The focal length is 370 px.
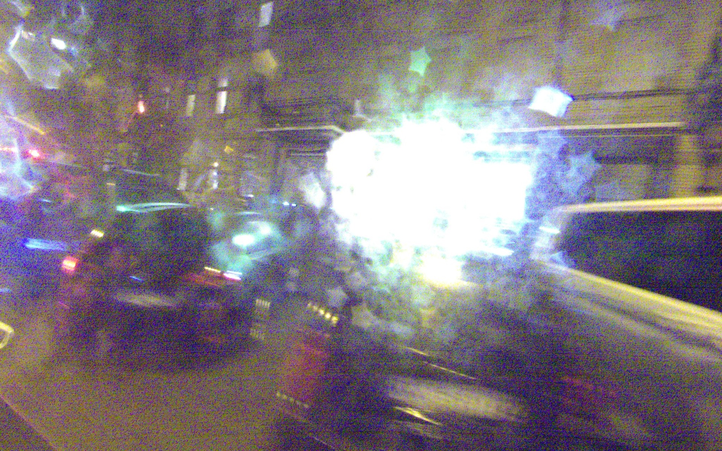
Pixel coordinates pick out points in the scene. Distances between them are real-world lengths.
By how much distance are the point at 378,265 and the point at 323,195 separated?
12799 millimetres

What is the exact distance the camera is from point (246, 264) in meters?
3.84

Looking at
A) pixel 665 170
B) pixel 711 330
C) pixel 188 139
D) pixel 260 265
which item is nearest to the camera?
pixel 711 330

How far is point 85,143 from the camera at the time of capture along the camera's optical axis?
18.2 m

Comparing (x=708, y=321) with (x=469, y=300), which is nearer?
(x=708, y=321)

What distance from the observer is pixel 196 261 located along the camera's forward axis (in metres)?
3.36

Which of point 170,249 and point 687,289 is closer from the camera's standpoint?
point 687,289

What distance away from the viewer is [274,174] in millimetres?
15399

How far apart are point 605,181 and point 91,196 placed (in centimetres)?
1112

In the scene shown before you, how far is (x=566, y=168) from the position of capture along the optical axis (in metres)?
9.87

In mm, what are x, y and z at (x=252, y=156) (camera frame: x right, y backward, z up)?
(-4936, -16574, 3425)

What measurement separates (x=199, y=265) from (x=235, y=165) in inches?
577

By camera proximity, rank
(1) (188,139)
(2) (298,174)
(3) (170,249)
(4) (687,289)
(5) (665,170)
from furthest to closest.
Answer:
(1) (188,139) → (2) (298,174) → (5) (665,170) → (3) (170,249) → (4) (687,289)

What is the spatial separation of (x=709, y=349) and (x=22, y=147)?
27.3 m

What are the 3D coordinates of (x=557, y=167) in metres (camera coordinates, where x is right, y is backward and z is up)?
(5.24, -9.96, 1.75)

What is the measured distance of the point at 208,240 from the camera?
10.9 feet

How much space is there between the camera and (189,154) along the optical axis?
18643 millimetres

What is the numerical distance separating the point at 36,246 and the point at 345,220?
19.1 feet

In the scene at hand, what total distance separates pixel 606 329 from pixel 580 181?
8.05 meters

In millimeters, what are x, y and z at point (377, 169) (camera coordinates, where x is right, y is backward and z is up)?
(554, -14134, 2416)

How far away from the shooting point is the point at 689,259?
2432 mm

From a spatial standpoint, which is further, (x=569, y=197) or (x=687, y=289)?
(x=569, y=197)

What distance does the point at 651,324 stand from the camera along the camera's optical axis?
2.50 m
